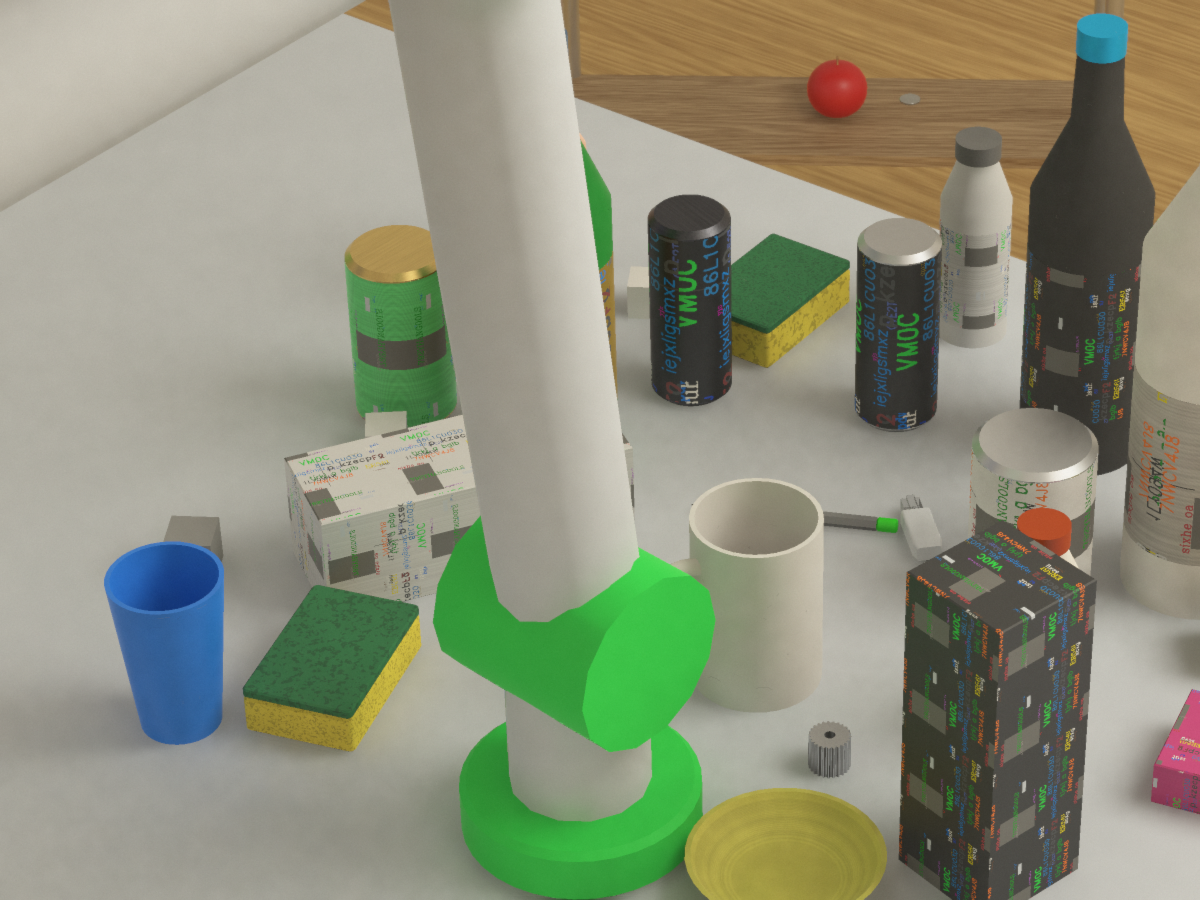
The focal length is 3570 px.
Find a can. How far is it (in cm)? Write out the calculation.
Location: (690, 299)
Edge pixels: (688, 194), (691, 405)
Apparent span = √((691 - 688)² + (405 - 194)²) = 211 px
Actual span ≈ 14.0 cm
Depth = focal length × actual span / apparent span = 3570 × 14.0 / 211 = 236.9 cm
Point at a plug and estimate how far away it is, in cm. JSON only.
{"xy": [920, 529], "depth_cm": 219.3}
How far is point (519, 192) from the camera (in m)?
1.69
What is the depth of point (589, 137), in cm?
261.4
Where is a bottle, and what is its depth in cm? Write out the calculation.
Location: (975, 242)
Edge pixels: (975, 127), (975, 347)
Apparent span = 347 - 127 = 220 px
Actual span ≈ 15.2 cm
Depth = focal length × actual span / apparent span = 3570 × 15.2 / 220 = 246.7 cm
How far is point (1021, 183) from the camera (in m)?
4.31
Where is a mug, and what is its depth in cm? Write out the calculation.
Location: (760, 592)
Edge pixels: (745, 711), (747, 478)
Apparent span = √((747 - 745)² + (711 - 478)²) = 233 px
Actual span ≈ 13.5 cm
Depth = focal length × actual span / apparent span = 3570 × 13.5 / 233 = 206.8 cm
